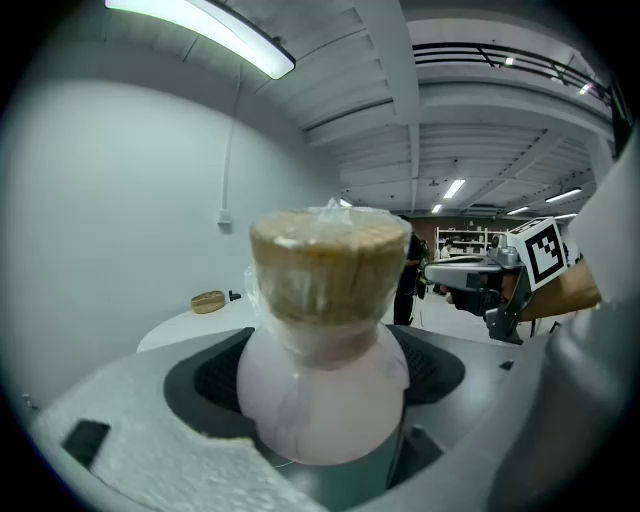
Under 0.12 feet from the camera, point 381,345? no
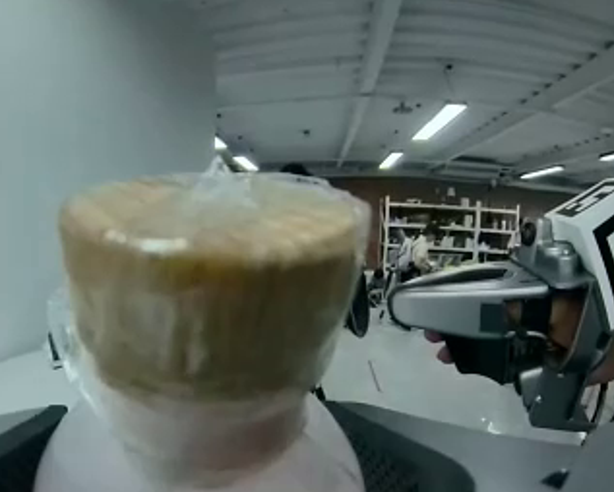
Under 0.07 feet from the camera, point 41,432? no
